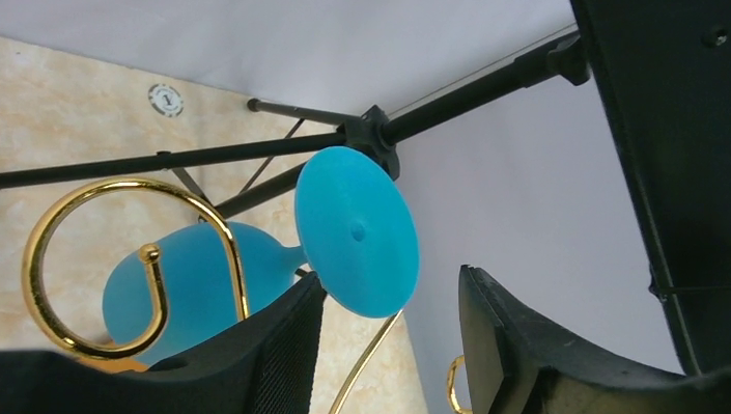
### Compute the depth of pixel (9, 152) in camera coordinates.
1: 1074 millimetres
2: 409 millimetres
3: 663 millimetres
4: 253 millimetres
2

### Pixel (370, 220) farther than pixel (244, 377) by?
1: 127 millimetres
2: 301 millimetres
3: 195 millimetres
1

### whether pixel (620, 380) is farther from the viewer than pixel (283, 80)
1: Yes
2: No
2

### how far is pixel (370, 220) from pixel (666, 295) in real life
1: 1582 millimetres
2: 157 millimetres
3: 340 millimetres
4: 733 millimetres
2

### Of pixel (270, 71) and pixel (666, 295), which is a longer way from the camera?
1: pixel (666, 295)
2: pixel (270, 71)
2

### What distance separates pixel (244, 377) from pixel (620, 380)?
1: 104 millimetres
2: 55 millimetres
2

